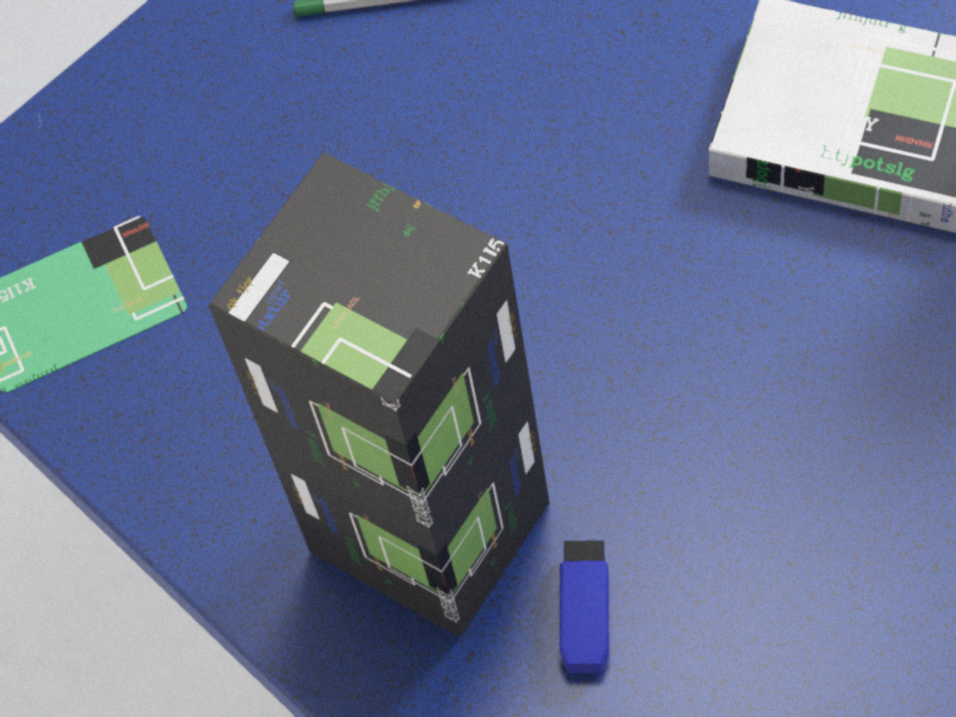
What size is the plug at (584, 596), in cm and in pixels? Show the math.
True size ~ 5.2 cm
Endpoints: (584, 541), (584, 672)
Size in pixels = 672 - 541 = 131 px
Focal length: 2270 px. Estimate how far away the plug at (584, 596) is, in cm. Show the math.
Distance from the camera = focal length * true size / size in pixels = 2270 * 5.2 / 131 = 90.1 cm
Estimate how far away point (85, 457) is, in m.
0.941
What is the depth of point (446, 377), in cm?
73.7
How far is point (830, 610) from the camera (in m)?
0.879
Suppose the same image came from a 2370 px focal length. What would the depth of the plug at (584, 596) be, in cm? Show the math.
Distance from the camera = focal length * true size / size in pixels = 2370 * 5.2 / 131 = 94.1 cm
